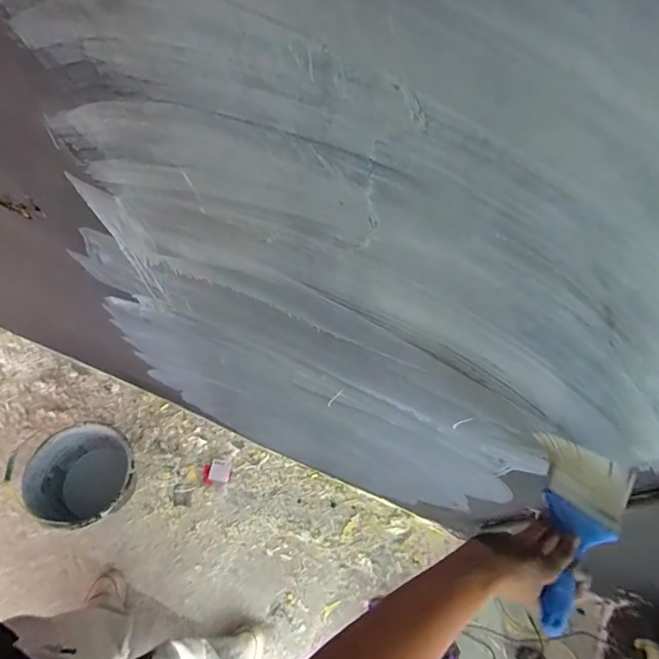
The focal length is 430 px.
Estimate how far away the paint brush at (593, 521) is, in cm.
51.7
